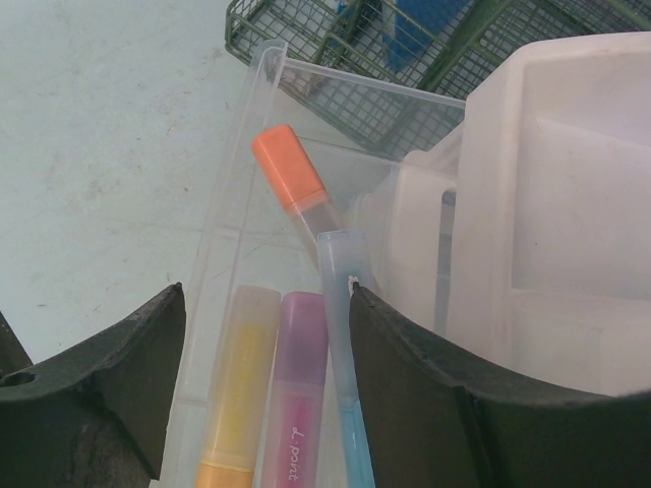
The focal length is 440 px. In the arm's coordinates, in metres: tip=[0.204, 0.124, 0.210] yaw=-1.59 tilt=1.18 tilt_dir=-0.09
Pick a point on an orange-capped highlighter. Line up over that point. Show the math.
Orange-capped highlighter: at (278, 149)
Spot straight below the gripper: (250, 310)
Gap right in the image ≈ 0.013 m
Gap up in the image ≈ 0.080 m
Image right, in the arm's axes = (cos(yaw), sin(yaw)) = (cos(-1.59), sin(-1.59)) = (-0.019, -1.000)
Image up, in the arm's axes = (-sin(yaw), cos(yaw)) = (1.000, -0.019)
Move = gap right × image right + gap up × image up = 0.013 × (-0.019, -1.000) + 0.080 × (1.000, -0.019) = (0.080, -0.015) m
Target = tip + move = (0.204, 0.124) + (0.080, -0.015) = (0.284, 0.109) m
Distance to move = √(0.080² + (-0.015)²) = 0.081 m
Already lined up (within 0.02 m)? 0.081 ≥ 0.02, so no
